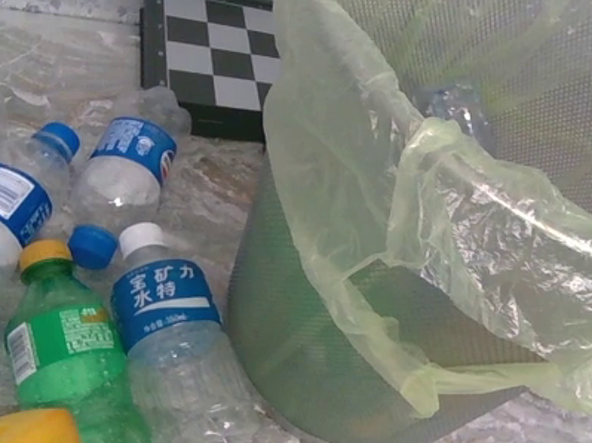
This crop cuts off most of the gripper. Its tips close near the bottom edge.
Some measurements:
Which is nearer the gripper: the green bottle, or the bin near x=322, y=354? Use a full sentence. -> When the green bottle and the bin are compared by distance to the fingertips, the closer is the bin.
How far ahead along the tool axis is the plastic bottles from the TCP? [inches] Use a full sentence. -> Along the tool axis, the plastic bottles sit beyond the tool tip by 8.9 in.
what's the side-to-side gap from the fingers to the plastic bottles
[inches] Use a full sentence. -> The left/right gap between the gripper fingers and the plastic bottles measures 4.8 in to the left.
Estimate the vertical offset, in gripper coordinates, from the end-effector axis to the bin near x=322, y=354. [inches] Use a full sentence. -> In the gripper's frame, the vertical correction needed to align with the bin near x=322, y=354 is 5.1 in down.
